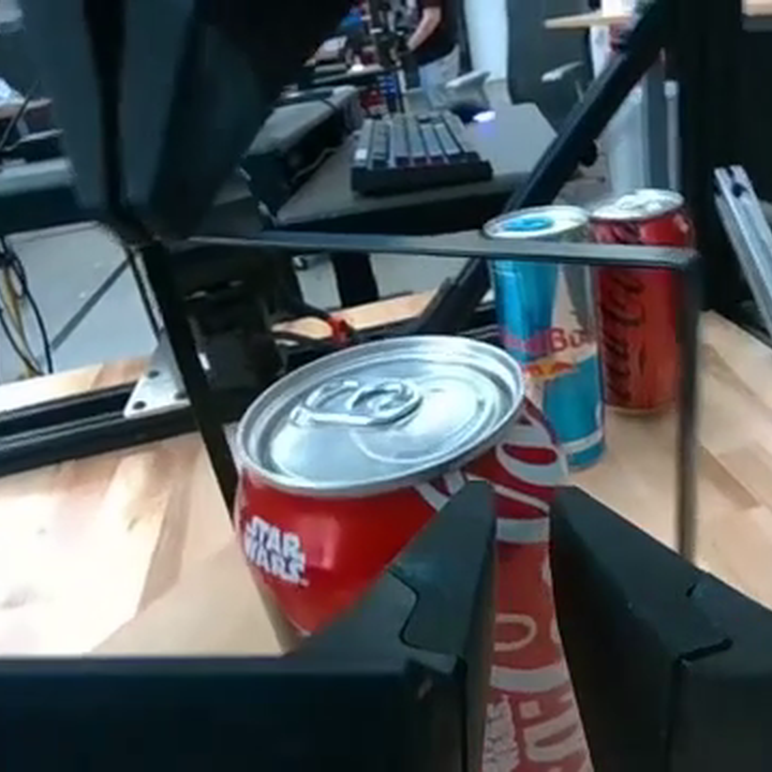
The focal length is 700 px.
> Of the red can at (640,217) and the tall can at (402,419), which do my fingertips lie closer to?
tall can
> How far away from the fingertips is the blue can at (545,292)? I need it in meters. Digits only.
0.242
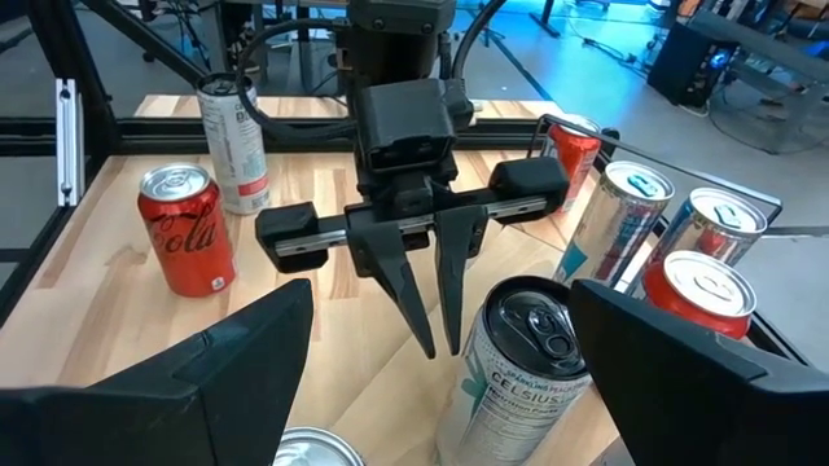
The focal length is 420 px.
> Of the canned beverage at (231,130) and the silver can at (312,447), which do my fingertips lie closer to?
silver can
